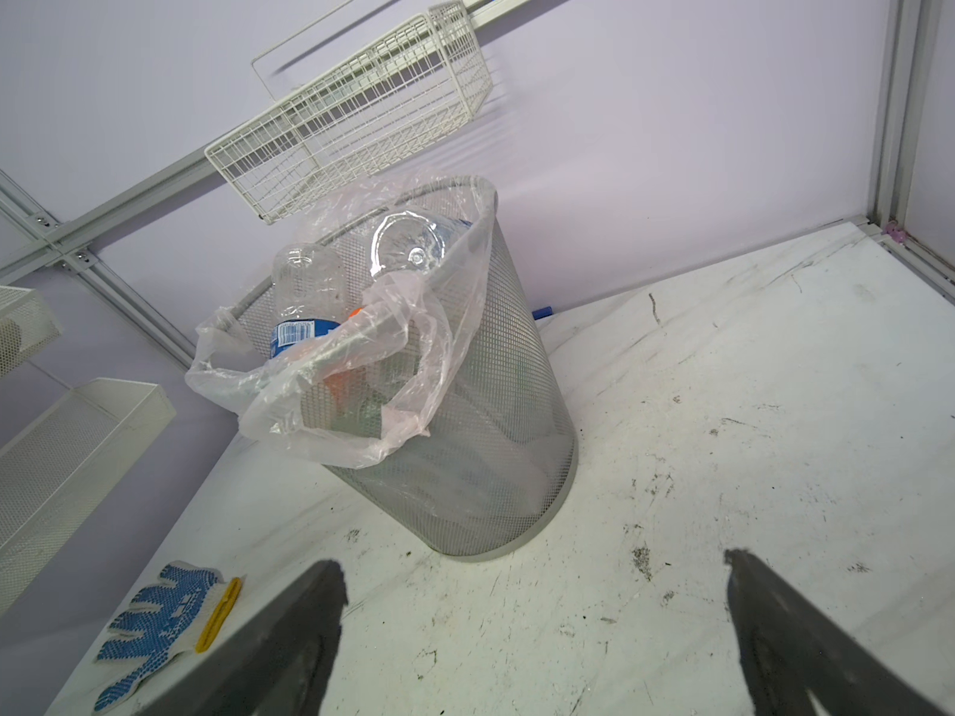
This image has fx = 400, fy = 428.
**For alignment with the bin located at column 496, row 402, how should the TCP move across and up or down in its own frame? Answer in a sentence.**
To center the bin located at column 496, row 402 on the tool axis, the gripper moves 23 mm left and 90 mm down.

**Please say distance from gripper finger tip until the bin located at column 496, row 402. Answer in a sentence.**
The bin located at column 496, row 402 is located 221 mm from the end effector's fingertips.

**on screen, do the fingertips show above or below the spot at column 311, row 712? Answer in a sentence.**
The fingertips appear above the spot at column 311, row 712 in the camera image.

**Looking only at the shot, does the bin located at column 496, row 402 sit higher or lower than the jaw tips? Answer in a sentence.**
In the shot, the bin located at column 496, row 402 appears higher than the jaw tips.

